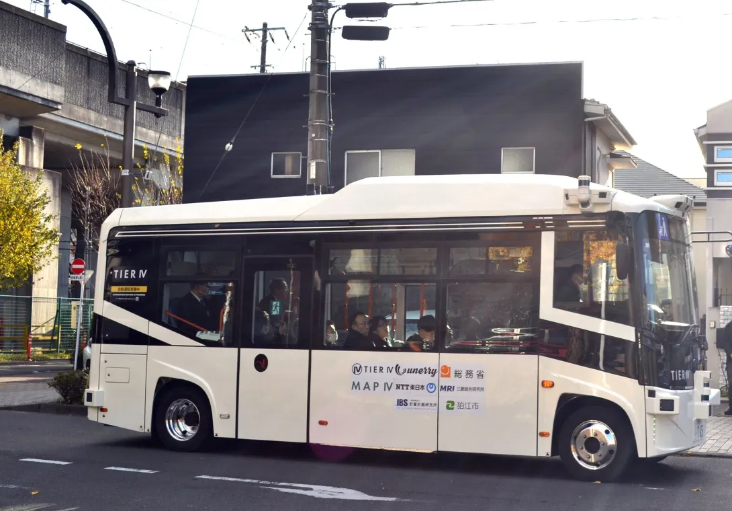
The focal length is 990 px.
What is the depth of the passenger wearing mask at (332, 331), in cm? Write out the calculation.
Opposite edges: (331, 320), (330, 346)
True size ≈ 29.7 cm
Size in pixels = √((331 - 330)² + (346 - 320)²) = 26 px
Depth = focal length · true size / size in pixels = 990 · 29.7 / 26 = 1130.9 cm
